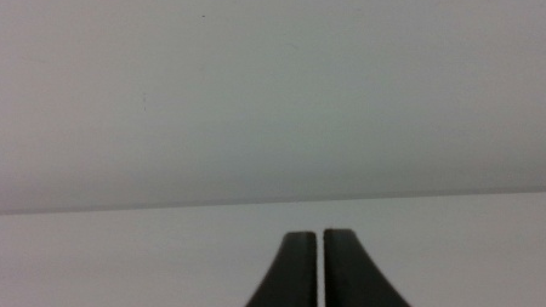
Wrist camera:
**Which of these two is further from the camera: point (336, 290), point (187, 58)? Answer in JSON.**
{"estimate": "point (187, 58)"}

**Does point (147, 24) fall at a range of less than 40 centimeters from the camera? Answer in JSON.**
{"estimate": false}

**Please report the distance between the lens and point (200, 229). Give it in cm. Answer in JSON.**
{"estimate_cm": 59.1}

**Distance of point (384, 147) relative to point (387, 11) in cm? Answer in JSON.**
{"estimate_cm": 16.3}

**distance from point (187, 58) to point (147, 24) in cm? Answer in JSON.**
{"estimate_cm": 5.8}

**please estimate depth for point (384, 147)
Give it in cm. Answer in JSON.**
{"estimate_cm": 66.5}

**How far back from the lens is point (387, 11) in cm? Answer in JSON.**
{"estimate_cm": 60.8}

